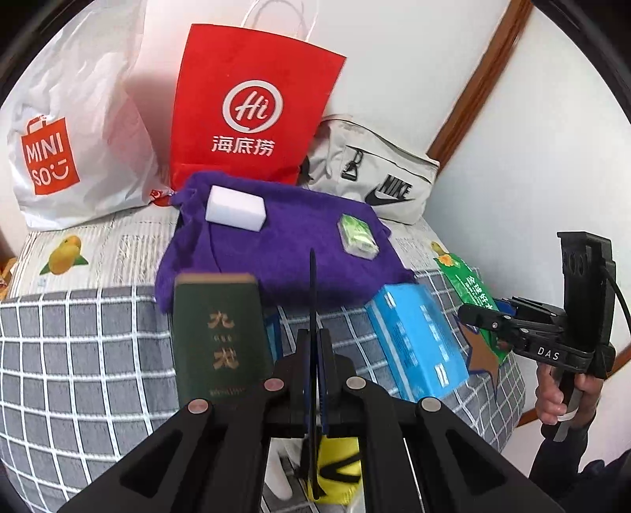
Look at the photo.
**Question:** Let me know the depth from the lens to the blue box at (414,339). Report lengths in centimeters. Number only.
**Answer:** 25.3

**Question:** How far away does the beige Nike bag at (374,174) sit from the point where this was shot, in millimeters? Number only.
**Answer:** 426

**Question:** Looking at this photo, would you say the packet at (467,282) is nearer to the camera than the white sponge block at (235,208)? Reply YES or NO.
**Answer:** YES

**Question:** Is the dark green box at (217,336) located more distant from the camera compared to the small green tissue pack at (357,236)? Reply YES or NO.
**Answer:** NO

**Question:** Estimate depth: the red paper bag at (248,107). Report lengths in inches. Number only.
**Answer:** 10.7

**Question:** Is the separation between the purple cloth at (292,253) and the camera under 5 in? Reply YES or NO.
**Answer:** NO

